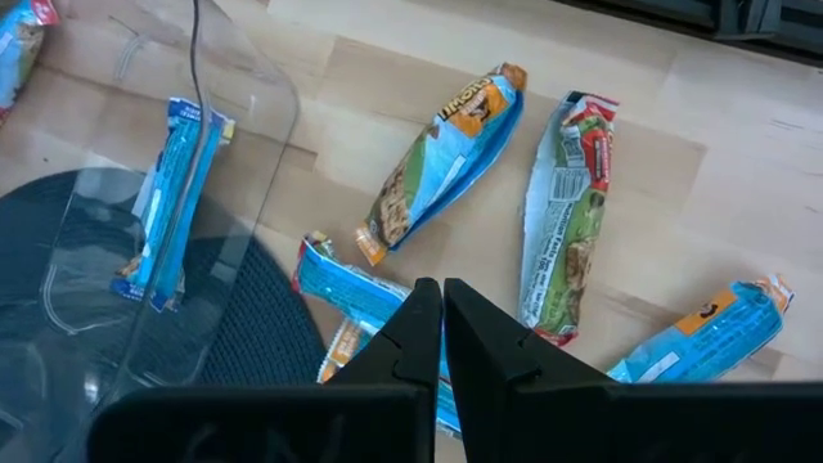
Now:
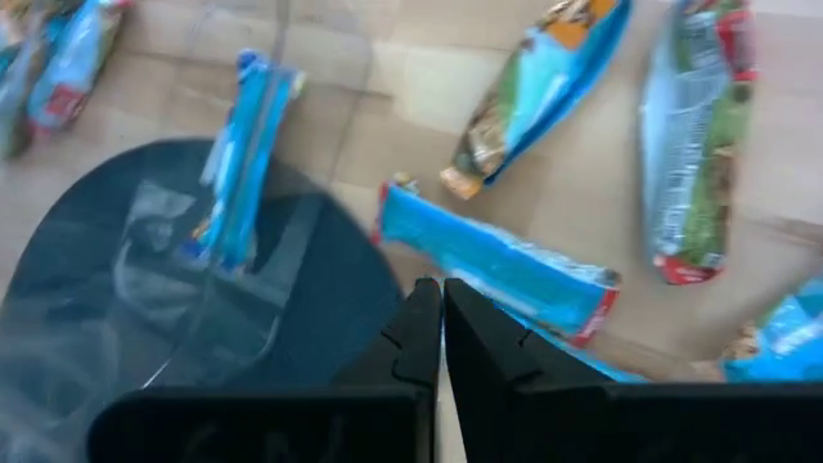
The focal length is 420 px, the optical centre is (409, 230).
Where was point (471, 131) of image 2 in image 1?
[381, 202]
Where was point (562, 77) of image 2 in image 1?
[461, 160]
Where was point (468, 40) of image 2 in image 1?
[386, 109]
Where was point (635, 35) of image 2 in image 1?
[527, 125]
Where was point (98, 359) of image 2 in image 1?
[23, 379]
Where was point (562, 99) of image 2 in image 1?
[459, 180]
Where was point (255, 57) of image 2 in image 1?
[185, 106]
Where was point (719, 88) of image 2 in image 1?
[582, 189]
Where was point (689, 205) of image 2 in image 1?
[550, 287]
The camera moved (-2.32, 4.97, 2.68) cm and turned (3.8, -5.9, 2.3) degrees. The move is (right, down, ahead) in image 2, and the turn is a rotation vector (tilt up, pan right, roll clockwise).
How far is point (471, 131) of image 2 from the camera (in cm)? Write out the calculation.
Same point in image 1: (381, 202)
Lens distortion: small
Without the rotation = (381, 202) rotated by (-3.8, 5.9, -2.3) degrees = (424, 230)
Disparity in y = 230 - 131 = 99 px
Pixels from centre = 230 - 230 = 0 px
Depth = (focal length · move down - pixels from centre · move ahead) / disparity = (420 · 4.97 - 0 · 2.68) / 99 = (2087.4 - 0) / 99 = 2087.4 / 99 = 21.1 cm
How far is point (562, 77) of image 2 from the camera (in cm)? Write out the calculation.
Same point in image 1: (461, 160)
Lens distortion: small
Without the rotation = (461, 160) rotated by (-3.8, 5.9, -2.3) degrees = (503, 184)
Disparity in y = 184 - 77 = 107 px
Pixels from centre = 184 - 230 = -46 px
Depth = (focal length · move down - pixels from centre · move ahead) / disparity = (420 · 4.97 - (-46) · 2.68) / 107 = (2087.4 - (-123.28)) / 107 = 2210.68 / 107 = 20.7 cm
